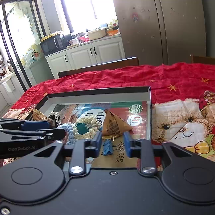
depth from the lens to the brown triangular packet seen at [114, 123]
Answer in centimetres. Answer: The depth is 20.1 centimetres.
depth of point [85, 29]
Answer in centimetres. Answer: The depth is 174.2 centimetres.
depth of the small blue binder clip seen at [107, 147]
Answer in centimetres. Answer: The depth is 19.3 centimetres.
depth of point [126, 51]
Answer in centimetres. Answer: The depth is 116.5 centimetres.
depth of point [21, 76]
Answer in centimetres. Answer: The depth is 152.3 centimetres.
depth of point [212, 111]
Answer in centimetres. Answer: The depth is 19.1 centimetres.
